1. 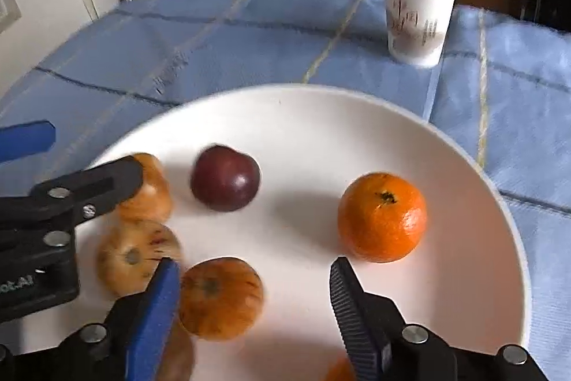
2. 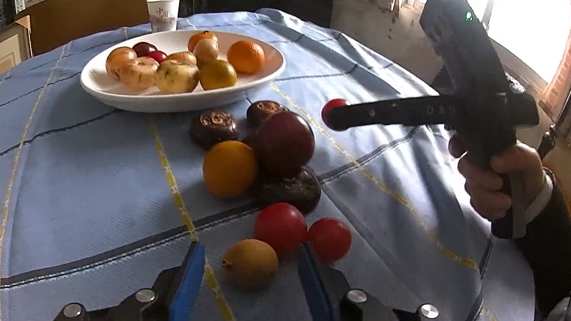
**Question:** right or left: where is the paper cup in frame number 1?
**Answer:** Right

